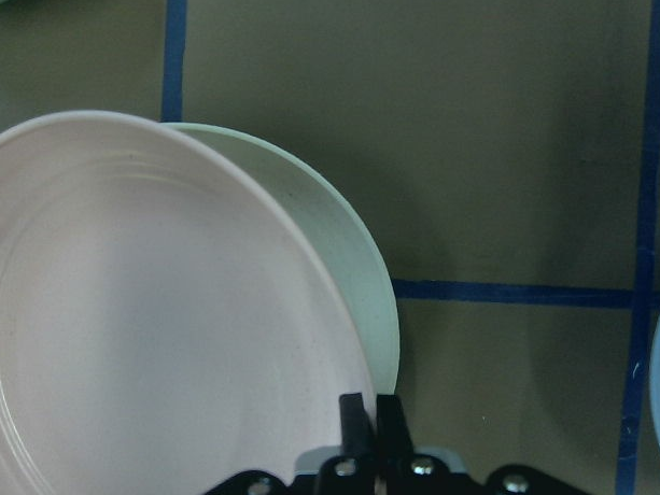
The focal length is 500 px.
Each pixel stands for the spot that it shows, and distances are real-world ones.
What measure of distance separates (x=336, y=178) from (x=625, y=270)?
0.156 metres

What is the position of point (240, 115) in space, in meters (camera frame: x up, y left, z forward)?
(0.066, 0.044, 0.248)

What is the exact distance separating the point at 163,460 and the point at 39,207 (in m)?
0.115

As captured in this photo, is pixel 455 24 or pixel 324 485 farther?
pixel 455 24

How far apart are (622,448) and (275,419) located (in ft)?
0.627

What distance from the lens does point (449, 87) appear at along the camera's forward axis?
0.249m

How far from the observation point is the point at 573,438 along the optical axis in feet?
0.853

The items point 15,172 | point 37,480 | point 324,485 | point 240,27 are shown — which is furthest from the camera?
point 240,27

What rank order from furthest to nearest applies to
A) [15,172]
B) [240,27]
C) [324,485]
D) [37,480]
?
1. [240,27]
2. [37,480]
3. [15,172]
4. [324,485]

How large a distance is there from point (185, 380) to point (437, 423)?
0.133 metres

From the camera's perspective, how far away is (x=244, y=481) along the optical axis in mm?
107

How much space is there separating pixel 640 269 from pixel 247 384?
206 millimetres

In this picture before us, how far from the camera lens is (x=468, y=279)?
255mm

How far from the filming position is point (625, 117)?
0.251m

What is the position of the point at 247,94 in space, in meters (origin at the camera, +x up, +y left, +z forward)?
(0.076, 0.041, 0.247)

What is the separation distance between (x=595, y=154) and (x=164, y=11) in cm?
22.8

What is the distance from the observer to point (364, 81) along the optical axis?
0.248m

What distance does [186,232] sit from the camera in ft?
0.620

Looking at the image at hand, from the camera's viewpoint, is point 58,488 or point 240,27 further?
point 240,27

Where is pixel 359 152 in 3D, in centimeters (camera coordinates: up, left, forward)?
(4.8, -1.5, 25.0)

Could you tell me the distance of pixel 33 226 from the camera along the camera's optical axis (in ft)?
0.651

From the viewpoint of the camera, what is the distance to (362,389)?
162mm

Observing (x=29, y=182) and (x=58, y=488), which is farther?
(x=58, y=488)
